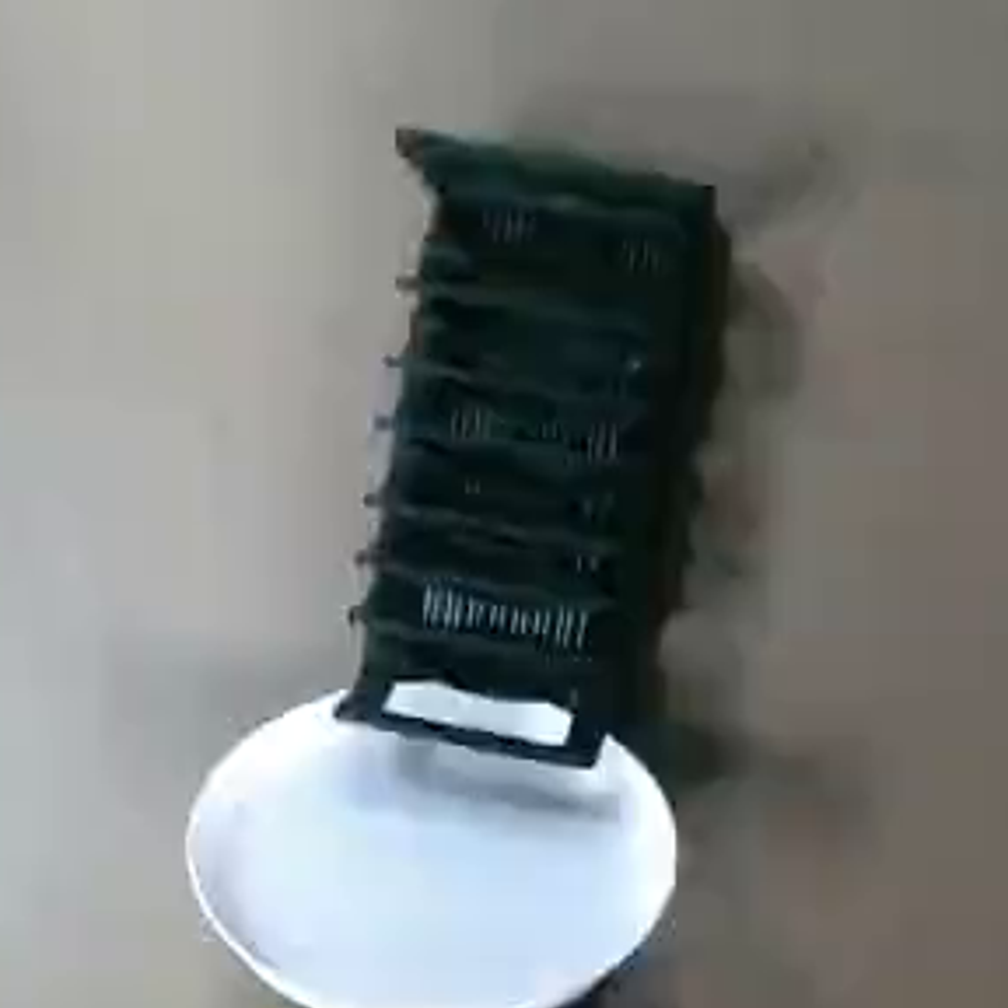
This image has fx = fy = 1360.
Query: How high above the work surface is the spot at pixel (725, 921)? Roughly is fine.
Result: 0 mm
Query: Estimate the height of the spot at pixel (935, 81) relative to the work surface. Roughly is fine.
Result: 0 mm
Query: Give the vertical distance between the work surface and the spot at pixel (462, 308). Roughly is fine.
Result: 30 mm
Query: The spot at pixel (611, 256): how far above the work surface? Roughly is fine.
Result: 29 mm
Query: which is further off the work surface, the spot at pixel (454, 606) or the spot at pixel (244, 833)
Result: the spot at pixel (244, 833)
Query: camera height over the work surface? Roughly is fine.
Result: 599 mm
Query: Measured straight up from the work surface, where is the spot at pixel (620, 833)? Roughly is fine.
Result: 60 mm
